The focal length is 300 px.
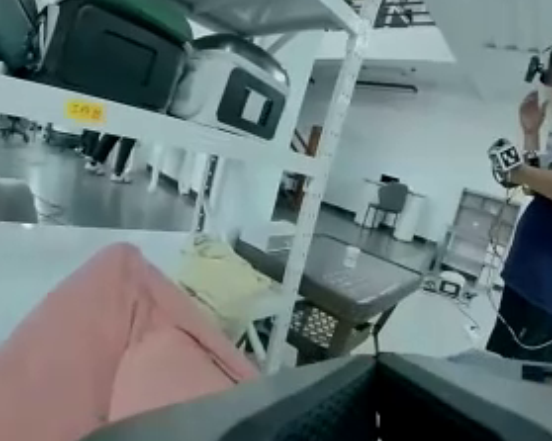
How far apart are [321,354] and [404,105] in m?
4.031

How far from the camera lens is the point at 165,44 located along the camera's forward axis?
0.571m

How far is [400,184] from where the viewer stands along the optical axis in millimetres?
3446

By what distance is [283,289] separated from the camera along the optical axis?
0.891 metres

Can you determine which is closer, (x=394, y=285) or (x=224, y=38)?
(x=224, y=38)

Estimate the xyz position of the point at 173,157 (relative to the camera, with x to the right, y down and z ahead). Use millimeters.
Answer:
(-1249, -738, 3640)

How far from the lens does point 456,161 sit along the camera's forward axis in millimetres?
3451

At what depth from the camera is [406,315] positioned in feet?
7.249

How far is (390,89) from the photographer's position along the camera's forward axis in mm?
4089

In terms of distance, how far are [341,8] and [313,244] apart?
3.075 feet

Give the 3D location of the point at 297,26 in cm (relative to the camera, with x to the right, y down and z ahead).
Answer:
(3.9, -61.9, 86.0)

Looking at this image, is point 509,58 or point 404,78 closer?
point 509,58

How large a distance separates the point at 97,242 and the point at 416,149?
3.984 meters

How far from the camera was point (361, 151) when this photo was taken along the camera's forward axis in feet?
14.543

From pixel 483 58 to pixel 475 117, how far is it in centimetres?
96.6

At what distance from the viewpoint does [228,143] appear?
23.74 inches

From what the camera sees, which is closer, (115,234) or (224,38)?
(224,38)

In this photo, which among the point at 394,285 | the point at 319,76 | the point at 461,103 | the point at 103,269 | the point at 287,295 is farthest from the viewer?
the point at 319,76

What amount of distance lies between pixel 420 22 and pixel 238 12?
343.3 cm

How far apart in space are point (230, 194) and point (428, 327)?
181.5 cm

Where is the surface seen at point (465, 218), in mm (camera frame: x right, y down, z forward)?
(2330, -2, 3196)

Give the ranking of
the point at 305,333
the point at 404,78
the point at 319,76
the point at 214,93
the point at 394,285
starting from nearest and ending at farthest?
the point at 214,93 < the point at 394,285 < the point at 305,333 < the point at 404,78 < the point at 319,76

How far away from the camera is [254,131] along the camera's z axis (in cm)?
82.0
